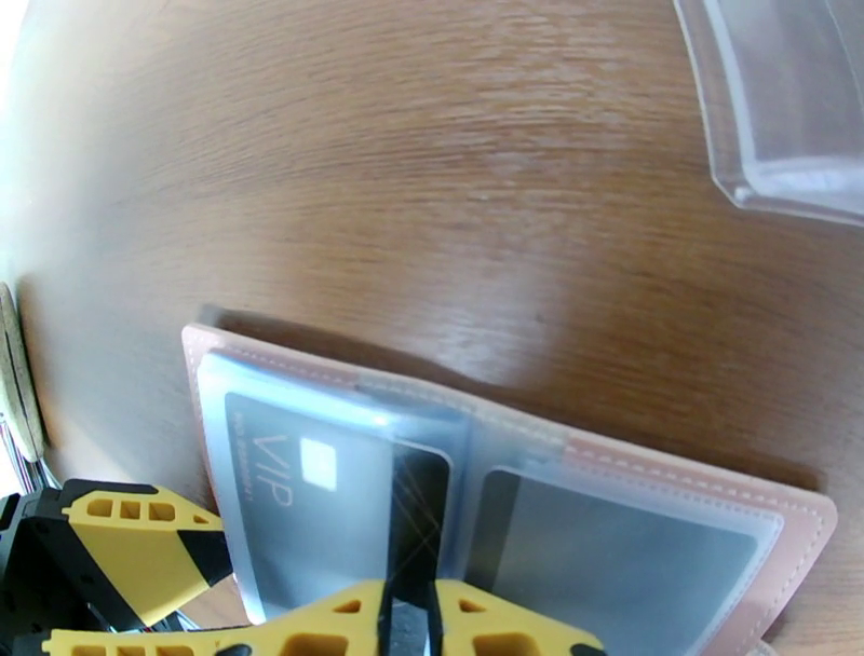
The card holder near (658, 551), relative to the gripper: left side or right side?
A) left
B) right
B
